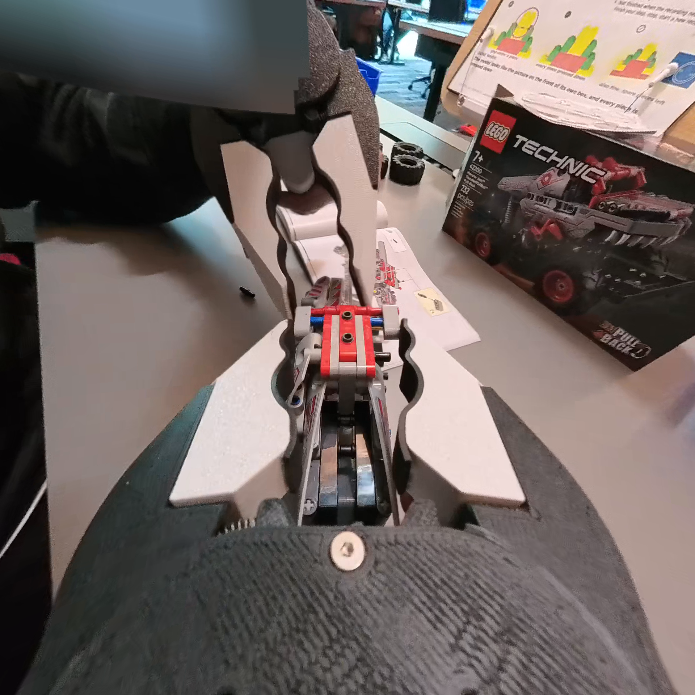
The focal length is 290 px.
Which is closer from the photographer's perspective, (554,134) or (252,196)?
(252,196)

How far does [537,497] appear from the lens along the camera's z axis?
6.2 centimetres

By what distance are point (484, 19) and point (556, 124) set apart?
0.30 m

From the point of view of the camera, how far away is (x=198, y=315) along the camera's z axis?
0.26 m

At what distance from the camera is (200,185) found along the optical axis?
0.27 meters

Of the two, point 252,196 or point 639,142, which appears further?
point 639,142

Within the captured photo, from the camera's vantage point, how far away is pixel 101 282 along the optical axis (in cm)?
26.9

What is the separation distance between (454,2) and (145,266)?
4761 millimetres

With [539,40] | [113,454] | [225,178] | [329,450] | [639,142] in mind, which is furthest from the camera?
[539,40]

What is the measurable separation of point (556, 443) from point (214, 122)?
0.30 metres

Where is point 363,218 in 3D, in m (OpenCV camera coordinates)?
(0.009, -0.070, 0.158)

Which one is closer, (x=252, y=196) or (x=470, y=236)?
(x=252, y=196)

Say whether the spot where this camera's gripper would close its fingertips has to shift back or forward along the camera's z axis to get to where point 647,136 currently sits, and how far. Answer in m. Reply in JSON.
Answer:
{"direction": "forward", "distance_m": 0.087}

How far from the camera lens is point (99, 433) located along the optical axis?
18.9cm

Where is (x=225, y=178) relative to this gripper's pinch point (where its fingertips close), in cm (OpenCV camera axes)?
(-6.5, -7.5, 0.2)

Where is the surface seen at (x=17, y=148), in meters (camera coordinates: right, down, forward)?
(-0.291, -0.175, 0.257)

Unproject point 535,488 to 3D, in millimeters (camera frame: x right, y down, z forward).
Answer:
(41, 31, 63)

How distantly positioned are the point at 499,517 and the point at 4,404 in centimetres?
32.2

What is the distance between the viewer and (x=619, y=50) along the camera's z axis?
1.019ft

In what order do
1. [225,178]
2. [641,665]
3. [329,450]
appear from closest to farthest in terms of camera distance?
1. [641,665]
2. [329,450]
3. [225,178]

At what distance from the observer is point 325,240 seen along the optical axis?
336 millimetres

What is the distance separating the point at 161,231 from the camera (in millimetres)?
326

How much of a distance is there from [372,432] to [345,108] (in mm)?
168

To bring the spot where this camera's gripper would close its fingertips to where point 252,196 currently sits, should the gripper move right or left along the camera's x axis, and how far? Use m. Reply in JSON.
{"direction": "left", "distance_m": 0.051}

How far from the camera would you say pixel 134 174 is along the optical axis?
26.5cm

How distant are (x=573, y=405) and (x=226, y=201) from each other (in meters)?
0.29

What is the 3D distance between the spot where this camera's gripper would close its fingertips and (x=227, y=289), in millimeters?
179
